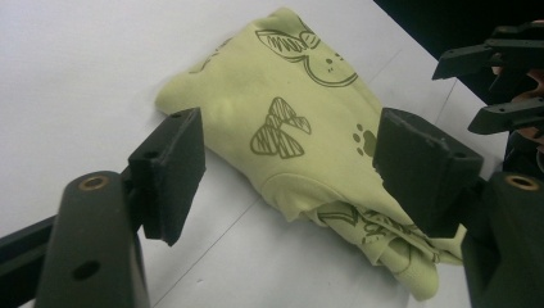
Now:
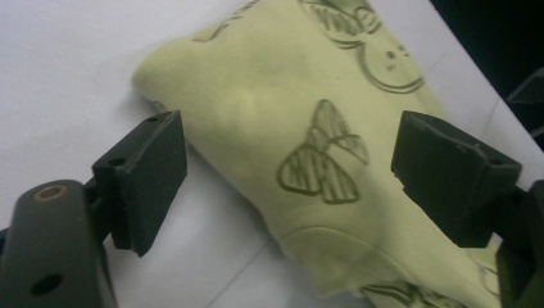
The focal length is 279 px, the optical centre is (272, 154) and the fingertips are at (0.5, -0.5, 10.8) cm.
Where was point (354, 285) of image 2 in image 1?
[309, 209]
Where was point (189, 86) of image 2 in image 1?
[190, 101]
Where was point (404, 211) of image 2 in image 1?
[336, 158]
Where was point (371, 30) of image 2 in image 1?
[313, 46]
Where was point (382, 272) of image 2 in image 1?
[324, 196]
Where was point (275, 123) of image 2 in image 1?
[246, 115]
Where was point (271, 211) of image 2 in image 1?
[250, 170]
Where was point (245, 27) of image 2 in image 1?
[221, 59]
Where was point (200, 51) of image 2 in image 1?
[194, 79]
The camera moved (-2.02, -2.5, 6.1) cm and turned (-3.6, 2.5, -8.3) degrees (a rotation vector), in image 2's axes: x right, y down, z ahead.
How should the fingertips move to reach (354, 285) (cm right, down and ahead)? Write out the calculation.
Same point in image 1: (309, 209)
Lens distortion: small
Corrected for the turn = (309, 209) rotated by (3.6, -2.5, 8.3) degrees = (289, 195)
Parallax in y = 195 - 285 = -90 px
Pixels from centre = 195 - 154 = 41 px
Depth = (focal length * move down - pixels from centre * move ahead) / parallax = (279 * (-2.5) - 41 * 6.1) / (-90) = (-697.5 - 250.1) / (-90) = -947.6 / (-90) = 10.5 cm
Right of the camera = (x - centre x) * depth / focal length = (354 - 272) * 10.5 / 279 = 3.1 cm
Down from the camera = (y - centre y) * depth / focal length = (285 - 154) * 10.5 / 279 = 4.9 cm
Offset = (right, down, depth) - fingertips = (3.1, 4.9, 10.5) - (0.5, -0.5, 10.8) = (2.6, 5.4, -0.3) cm
Between the fingers? no
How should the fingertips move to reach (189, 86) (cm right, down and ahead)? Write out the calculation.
Same point in image 1: (190, 101)
Lens distortion: small
Corrected for the turn = (190, 101) rotated by (3.6, -2.5, 8.3) degrees = (185, 69)
Parallax in y = 69 - 86 = -17 px
Pixels from centre = 69 - 154 = -85 px
Depth = (focal length * move down - pixels from centre * move ahead) / parallax = (279 * (-2.5) - (-85) * 6.1) / (-17) = (-697.5 - (-518.5)) / (-17) = -179 / (-17) = 10.5 cm
Right of the camera = (x - centre x) * depth / focal length = (189 - 272) * 10.5 / 279 = -3.1 cm
Down from the camera = (y - centre y) * depth / focal length = (86 - 154) * 10.5 / 279 = -2.6 cm
Offset = (right, down, depth) - fingertips = (-3.1, -2.6, 10.5) - (0.5, -0.5, 10.8) = (-3.6, -2.1, -0.3) cm
Between the fingers? no
